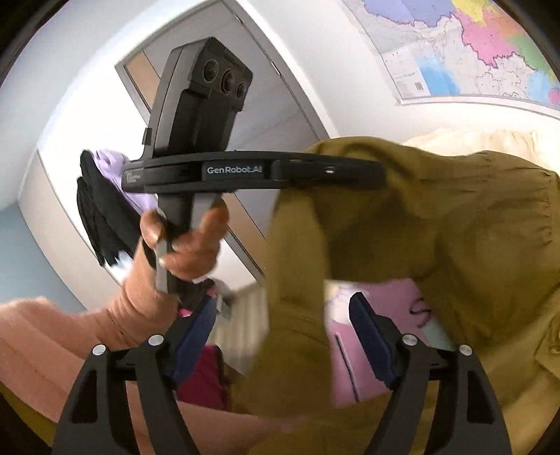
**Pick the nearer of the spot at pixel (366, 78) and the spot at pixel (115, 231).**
The spot at pixel (366, 78).

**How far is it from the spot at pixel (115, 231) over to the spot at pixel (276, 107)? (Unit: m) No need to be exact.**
1.28 meters.

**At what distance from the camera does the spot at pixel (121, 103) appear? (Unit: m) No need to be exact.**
1.04 meters.

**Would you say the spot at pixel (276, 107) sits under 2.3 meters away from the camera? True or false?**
True.

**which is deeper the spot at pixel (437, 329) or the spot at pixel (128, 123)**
The spot at pixel (128, 123).

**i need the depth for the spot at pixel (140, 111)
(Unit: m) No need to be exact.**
1.12 meters.

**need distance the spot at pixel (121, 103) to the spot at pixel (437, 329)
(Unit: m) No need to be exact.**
1.98 meters.

